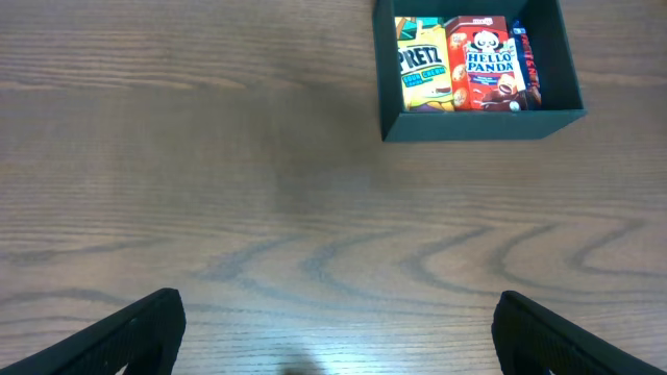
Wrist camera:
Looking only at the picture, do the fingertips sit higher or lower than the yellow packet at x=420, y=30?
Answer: In the picture, the fingertips appear lower than the yellow packet at x=420, y=30.
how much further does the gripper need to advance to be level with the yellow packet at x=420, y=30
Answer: Looks like 37.9 centimetres.
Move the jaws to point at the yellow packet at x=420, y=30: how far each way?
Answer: Move 10.3 centimetres right and 6.3 centimetres up to align with the yellow packet at x=420, y=30.
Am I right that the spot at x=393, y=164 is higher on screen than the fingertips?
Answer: Yes.
